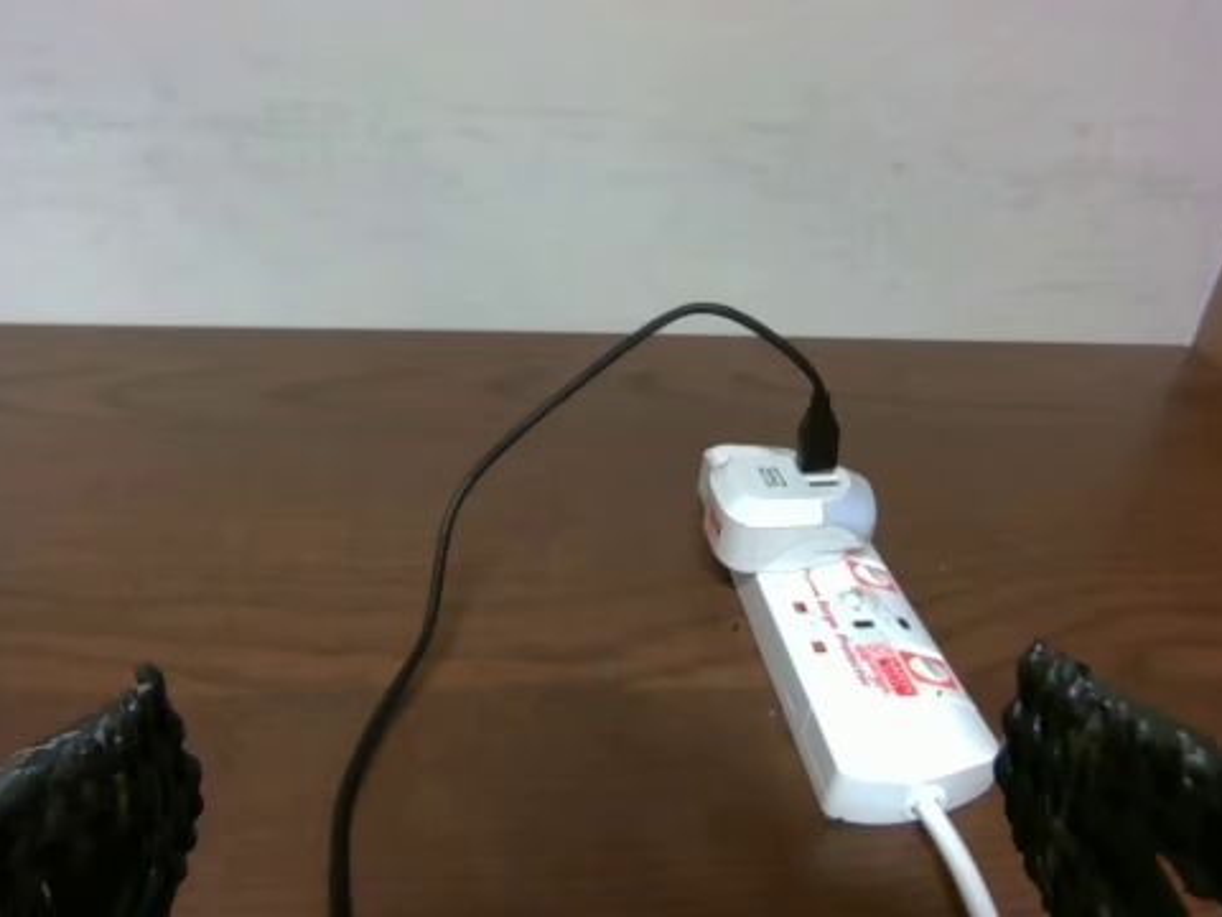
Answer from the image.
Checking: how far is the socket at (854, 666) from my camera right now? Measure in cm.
29.8cm

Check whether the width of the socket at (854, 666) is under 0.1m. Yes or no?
yes

